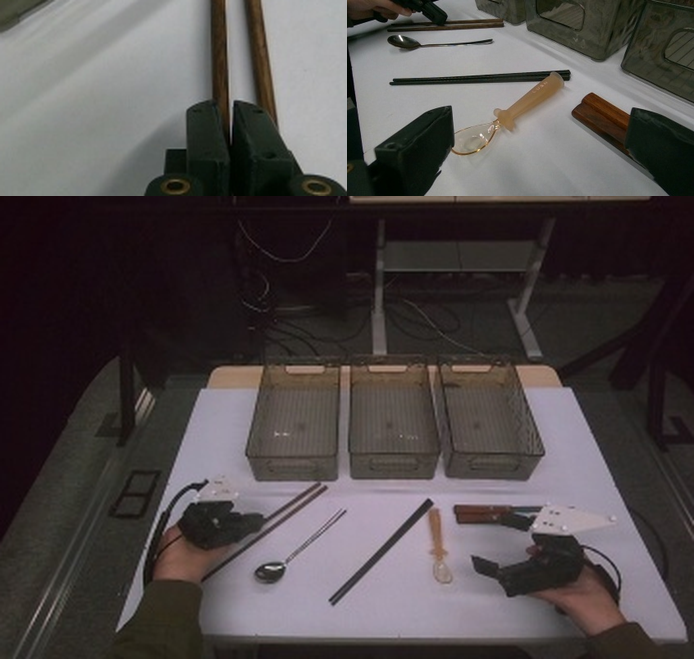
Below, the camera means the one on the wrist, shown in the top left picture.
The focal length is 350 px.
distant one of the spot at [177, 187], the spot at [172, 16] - The spot at [172, 16].
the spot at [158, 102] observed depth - 12.5 centimetres.
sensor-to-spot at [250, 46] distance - 13.8 centimetres.
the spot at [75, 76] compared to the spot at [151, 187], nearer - The spot at [151, 187].
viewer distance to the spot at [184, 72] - 13.2 centimetres.
